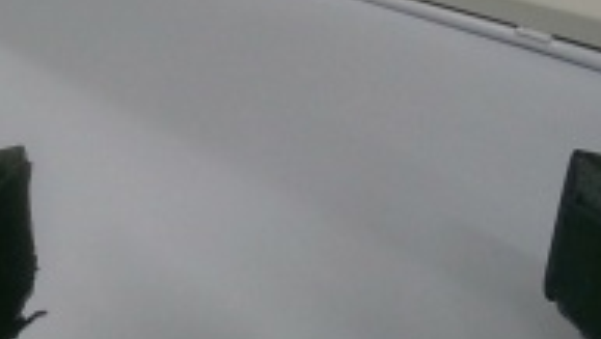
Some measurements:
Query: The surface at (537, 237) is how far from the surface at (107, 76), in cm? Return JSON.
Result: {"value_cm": 14.2}
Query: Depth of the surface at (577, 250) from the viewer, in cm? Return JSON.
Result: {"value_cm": 9.3}
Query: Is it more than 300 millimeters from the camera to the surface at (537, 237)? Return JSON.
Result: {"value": false}
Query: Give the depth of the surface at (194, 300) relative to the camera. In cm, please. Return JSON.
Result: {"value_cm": 15.8}
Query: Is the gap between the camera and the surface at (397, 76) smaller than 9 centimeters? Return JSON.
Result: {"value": false}
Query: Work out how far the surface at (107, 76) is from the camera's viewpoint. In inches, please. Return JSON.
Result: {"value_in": 8.8}
